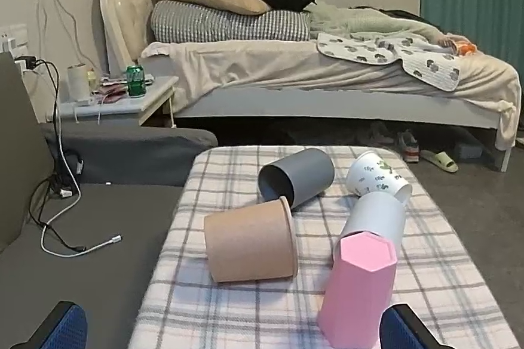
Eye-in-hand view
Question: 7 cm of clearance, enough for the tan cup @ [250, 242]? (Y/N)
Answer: N

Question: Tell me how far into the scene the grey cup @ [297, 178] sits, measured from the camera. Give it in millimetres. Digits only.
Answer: 486

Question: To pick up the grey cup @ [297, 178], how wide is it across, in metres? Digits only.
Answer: 0.067

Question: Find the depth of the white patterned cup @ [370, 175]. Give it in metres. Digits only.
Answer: 0.493

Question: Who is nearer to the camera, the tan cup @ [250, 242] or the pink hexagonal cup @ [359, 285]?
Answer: pink hexagonal cup

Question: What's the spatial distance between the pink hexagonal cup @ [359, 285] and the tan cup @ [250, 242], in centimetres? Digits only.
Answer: 12.0

